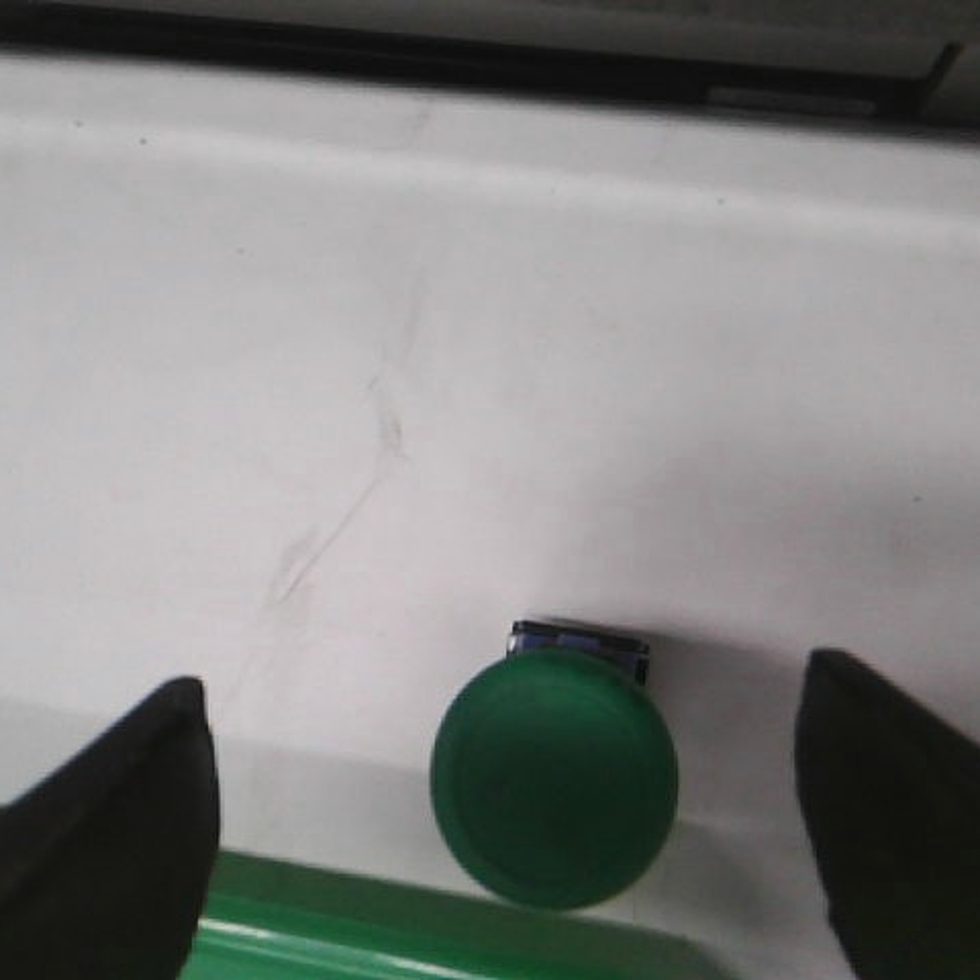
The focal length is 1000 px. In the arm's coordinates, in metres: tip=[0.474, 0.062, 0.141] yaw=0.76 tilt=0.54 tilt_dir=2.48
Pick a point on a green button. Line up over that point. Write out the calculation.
Green button: pixel (554, 770)
Where the gripper would land: (542, 716)
Offset right in the image ≈ 0.002 m
Offset up in the image ≈ -0.008 m
Image right, in the arm's axes = (cos(yaw), sin(yaw)) = (cos(0.76), sin(0.76)) = (0.725, 0.689)
Image up, in the arm's axes = (-sin(yaw), cos(yaw)) = (-0.689, 0.725)
Move = offset right × image right + offset up × image up = 0.002 × (0.725, 0.689) + (-0.008) × (-0.689, 0.725) = (0.007, -0.004) m
Goal = tip + move = (0.474, 0.062) + (0.007, -0.004) = (0.481, 0.058) m
Distance to move = √(0.007² + (-0.004)²) = 0.008 m
Lined up before moving (within 0.02 m)? 0.008 < 0.02, so yes
